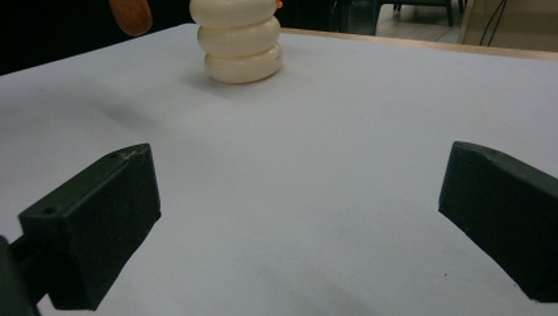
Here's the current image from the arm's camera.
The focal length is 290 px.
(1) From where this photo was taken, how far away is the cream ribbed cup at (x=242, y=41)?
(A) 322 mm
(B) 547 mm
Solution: (A) 322 mm
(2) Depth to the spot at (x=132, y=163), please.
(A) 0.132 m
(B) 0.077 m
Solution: (B) 0.077 m
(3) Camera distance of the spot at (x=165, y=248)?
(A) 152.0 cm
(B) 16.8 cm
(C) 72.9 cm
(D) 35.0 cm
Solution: (B) 16.8 cm
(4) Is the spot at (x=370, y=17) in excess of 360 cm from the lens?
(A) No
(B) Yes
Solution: (A) No
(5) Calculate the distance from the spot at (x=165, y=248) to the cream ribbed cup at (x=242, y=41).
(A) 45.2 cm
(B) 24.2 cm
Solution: (B) 24.2 cm
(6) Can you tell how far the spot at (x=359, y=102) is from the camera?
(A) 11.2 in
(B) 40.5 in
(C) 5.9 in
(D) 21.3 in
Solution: (A) 11.2 in
